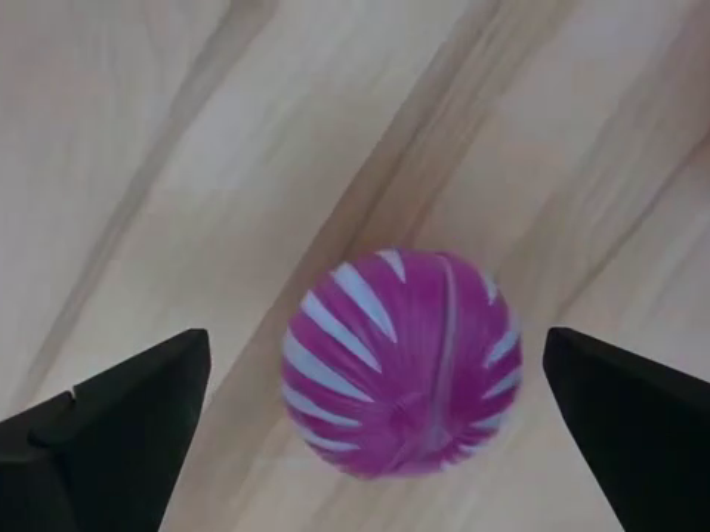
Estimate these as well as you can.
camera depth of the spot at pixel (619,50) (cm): 11.9
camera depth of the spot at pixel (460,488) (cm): 15.0
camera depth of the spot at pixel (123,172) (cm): 11.6
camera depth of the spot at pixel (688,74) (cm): 12.2
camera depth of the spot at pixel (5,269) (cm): 12.0
